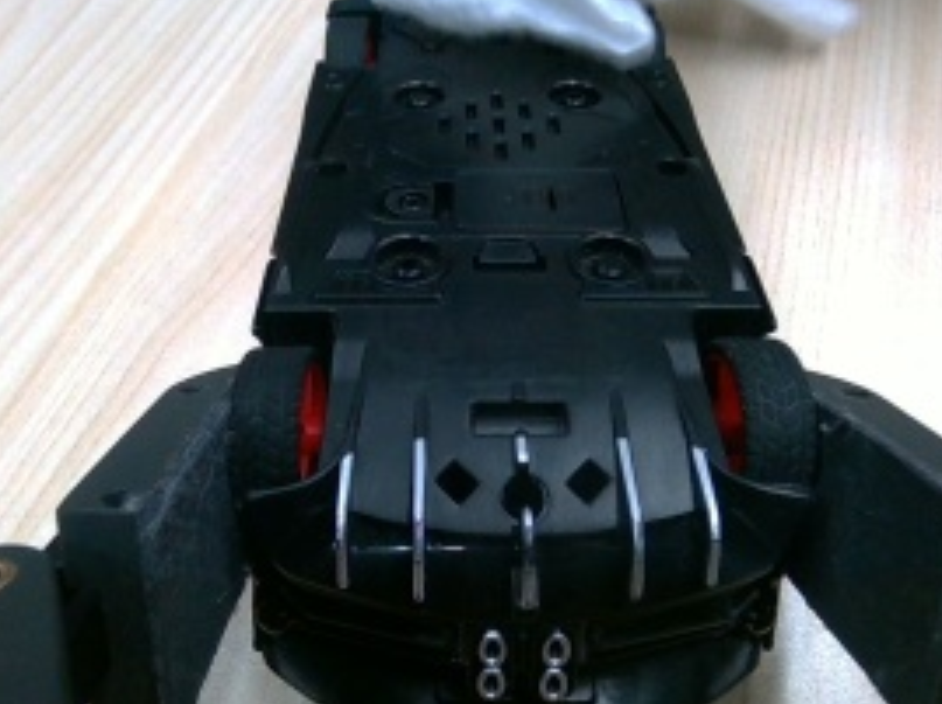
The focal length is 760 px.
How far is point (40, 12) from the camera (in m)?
0.222
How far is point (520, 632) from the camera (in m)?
0.076
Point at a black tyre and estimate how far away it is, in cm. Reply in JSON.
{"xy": [758, 373], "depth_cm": 8.2}
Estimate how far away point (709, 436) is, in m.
0.078
